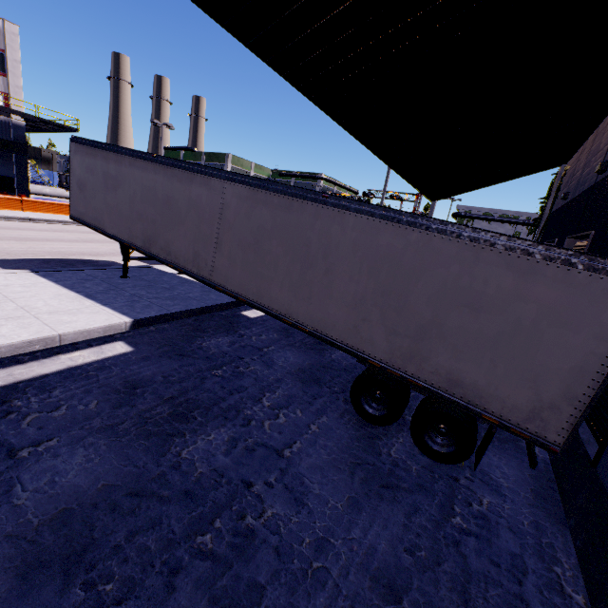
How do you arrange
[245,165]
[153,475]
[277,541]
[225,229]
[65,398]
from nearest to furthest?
[277,541] → [153,475] → [65,398] → [225,229] → [245,165]

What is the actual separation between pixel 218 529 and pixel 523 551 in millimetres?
4160

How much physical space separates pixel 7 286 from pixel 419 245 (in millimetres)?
9916

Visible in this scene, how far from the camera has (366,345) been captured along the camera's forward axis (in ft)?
19.2

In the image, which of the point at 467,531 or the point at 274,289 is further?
the point at 274,289

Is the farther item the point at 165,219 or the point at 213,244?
the point at 165,219

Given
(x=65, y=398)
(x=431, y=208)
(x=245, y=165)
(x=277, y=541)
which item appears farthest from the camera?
(x=245, y=165)

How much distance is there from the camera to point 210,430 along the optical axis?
5.02 m

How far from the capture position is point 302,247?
6.30 m

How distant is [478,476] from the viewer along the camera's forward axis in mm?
5398

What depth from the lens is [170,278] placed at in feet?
36.8

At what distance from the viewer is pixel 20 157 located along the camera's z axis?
2859 centimetres

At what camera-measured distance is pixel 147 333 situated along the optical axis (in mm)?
7590

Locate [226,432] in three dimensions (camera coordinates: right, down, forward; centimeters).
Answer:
(-129, 214, 506)

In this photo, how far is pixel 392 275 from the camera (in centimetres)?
542

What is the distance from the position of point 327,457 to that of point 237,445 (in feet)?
4.86

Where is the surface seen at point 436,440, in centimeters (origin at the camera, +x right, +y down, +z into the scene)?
(244, 251, 560)

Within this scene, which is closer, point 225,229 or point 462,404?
point 462,404

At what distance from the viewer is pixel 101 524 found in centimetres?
337

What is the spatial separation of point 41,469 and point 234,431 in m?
2.49

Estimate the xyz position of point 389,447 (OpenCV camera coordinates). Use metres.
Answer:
(1.58, 2.65, 5.59)

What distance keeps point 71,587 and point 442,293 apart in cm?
571

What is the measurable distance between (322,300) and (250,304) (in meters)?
1.94
